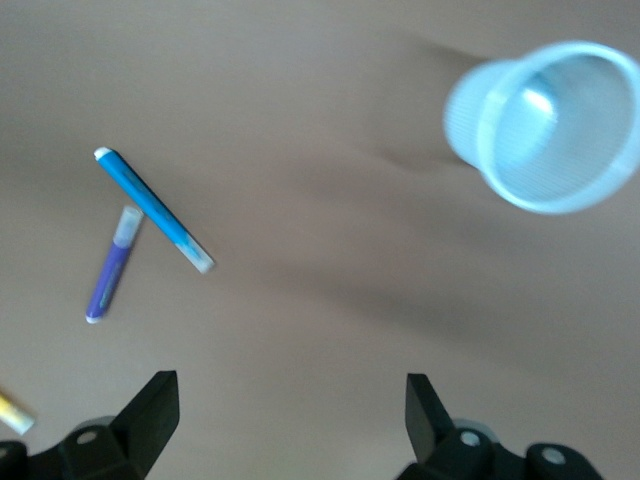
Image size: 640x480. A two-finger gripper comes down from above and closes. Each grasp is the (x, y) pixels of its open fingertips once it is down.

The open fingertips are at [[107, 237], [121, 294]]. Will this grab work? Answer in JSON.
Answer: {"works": false, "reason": "slips"}

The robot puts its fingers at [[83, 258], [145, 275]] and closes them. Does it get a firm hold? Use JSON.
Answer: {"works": true}

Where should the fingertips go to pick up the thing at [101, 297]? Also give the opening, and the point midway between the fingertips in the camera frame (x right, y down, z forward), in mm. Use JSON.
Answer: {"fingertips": [[95, 259], [132, 277]], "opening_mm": 36, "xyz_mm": [-195, 25, 360]}

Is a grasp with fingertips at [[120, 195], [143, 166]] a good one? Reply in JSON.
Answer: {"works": true}

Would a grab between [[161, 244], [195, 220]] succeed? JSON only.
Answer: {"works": true}

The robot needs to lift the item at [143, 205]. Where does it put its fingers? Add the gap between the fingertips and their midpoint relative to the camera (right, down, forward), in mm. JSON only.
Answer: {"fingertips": [[108, 199], [161, 169]], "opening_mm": 58, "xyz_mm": [-160, -48, 328]}

